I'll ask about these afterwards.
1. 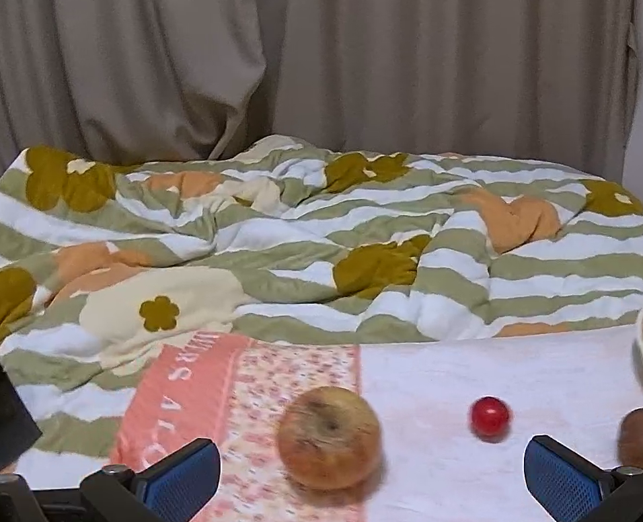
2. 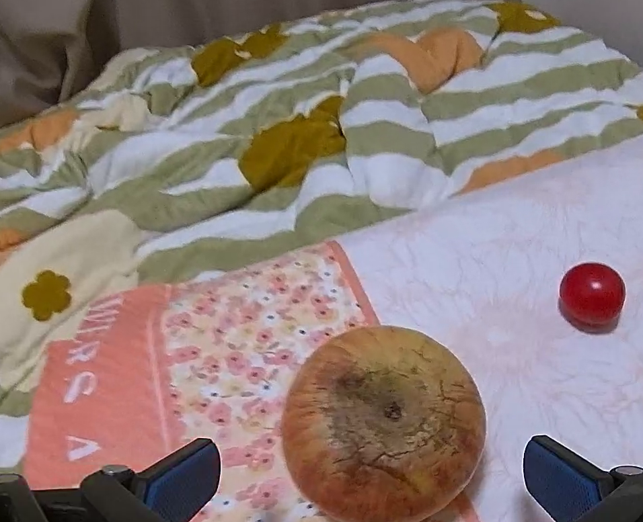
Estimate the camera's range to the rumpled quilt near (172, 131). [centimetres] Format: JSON {"value_cm": 76.0}
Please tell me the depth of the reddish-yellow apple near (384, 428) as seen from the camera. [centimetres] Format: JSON {"value_cm": 14.5}
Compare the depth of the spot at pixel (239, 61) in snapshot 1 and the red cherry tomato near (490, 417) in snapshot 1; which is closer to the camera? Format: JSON {"value": "red cherry tomato near (490, 417) in snapshot 1"}
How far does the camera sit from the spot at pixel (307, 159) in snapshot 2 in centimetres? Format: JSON {"value_cm": 65.1}
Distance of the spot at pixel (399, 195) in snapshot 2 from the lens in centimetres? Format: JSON {"value_cm": 55.6}
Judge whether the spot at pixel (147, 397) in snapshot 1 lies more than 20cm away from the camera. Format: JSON {"value": true}
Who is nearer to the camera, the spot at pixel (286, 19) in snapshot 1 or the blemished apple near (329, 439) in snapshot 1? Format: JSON {"value": "blemished apple near (329, 439) in snapshot 1"}
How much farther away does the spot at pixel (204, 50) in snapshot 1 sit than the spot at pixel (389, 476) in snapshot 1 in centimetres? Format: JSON {"value_cm": 90.7}
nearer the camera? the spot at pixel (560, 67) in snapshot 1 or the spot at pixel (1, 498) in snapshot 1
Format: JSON {"value": "spot at pixel (1, 498) in snapshot 1"}
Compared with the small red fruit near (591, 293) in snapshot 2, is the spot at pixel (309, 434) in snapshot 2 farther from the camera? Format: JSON {"value": false}
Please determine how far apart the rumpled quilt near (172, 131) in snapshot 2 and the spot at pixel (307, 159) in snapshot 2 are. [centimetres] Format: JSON {"value_cm": 25.5}
